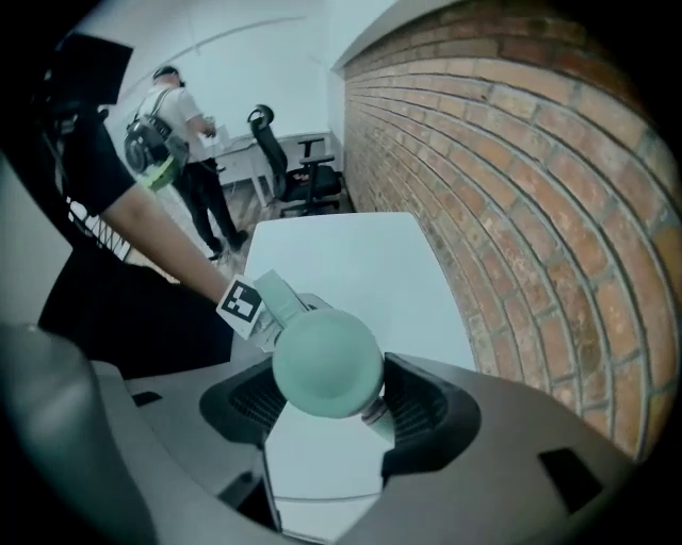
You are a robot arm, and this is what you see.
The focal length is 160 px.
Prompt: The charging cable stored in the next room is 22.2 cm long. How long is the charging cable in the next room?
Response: 22.2 cm

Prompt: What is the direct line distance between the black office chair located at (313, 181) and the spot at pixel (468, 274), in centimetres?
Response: 113.2 centimetres.

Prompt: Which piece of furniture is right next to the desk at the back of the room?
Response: A black office chair

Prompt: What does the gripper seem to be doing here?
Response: It seems to be gripping a rounded pale green object above a white table.

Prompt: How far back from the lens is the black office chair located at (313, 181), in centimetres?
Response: 107.8 centimetres.

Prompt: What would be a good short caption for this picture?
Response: Gripper holding a pale green object

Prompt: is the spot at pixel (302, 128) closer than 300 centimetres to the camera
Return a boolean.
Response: True

